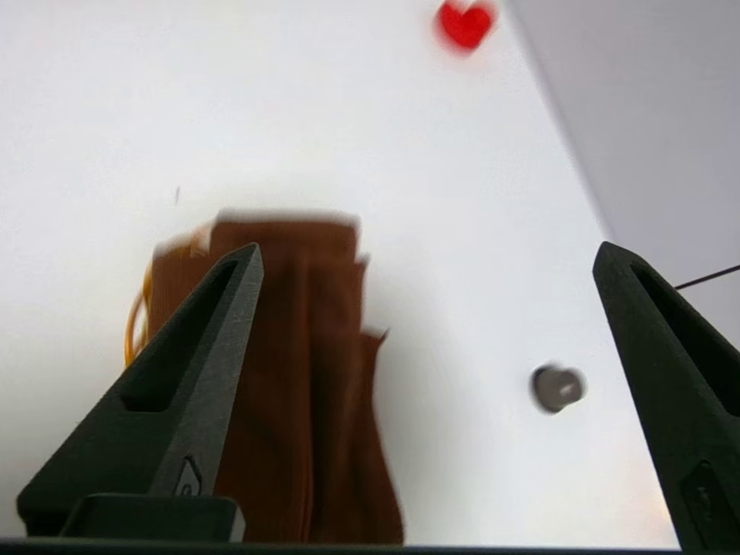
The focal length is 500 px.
Question: Locate the towel with one point.
Answer: (307, 370)

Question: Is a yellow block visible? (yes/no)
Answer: no

